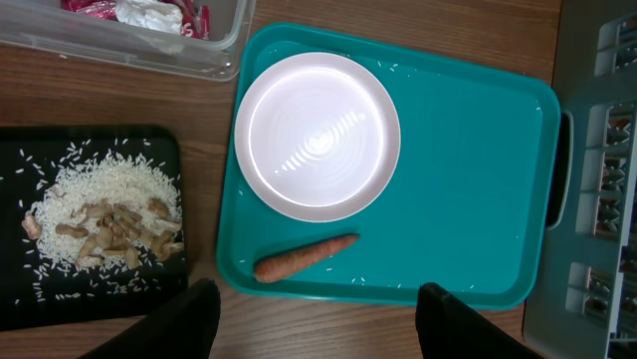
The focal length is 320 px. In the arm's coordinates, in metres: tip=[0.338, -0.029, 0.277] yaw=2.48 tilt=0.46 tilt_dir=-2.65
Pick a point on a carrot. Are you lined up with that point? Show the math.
Carrot: pixel (277, 267)
Going straight down, the gripper lands at: (270, 202)
Gap right in the image ≈ 0.007 m
Gap up in the image ≈ -0.073 m
Image right, in the arm's axes = (cos(yaw), sin(yaw)) = (cos(2.48), sin(2.48)) = (-0.789, 0.614)
Image up, in the arm's axes = (-sin(yaw), cos(yaw)) = (-0.614, -0.789)
Move = gap right * image right + gap up * image up = 0.007 * (-0.789, 0.614) + (-0.073) * (-0.614, -0.789) = (0.039, 0.062) m
New position = tip + move = (0.338, -0.029) + (0.039, 0.062) = (0.377, 0.033) m
Length of the move = sqrt(0.039^2 + 0.062^2) = 0.073 m
Lined up (within 0.02 m)? 0.073 >= 0.02, so no
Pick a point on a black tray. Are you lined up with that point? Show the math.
Black tray: pixel (43, 143)
Going straight down, the gripper lands at: (270, 202)
Gap right in the image ≈ -0.227 m
Gap up in the image ≈ 0.060 m
Image right, in the arm's axes = (cos(yaw), sin(yaw)) = (cos(2.48), sin(2.48)) = (-0.789, 0.614)
Image up, in the arm's axes = (-sin(yaw), cos(yaw)) = (-0.614, -0.789)
Move = gap right * image right + gap up * image up = -0.227 * (-0.789, 0.614) + 0.060 * (-0.614, -0.789) = (0.142, -0.187) m
New position = tip + move = (0.338, -0.029) + (0.142, -0.187) = (0.480, -0.216) m
Length of the move = sqrt(0.142^2 + (-0.187)^2) = 0.235 m
Lined up (within 0.02 m)? 0.235 >= 0.02, so no
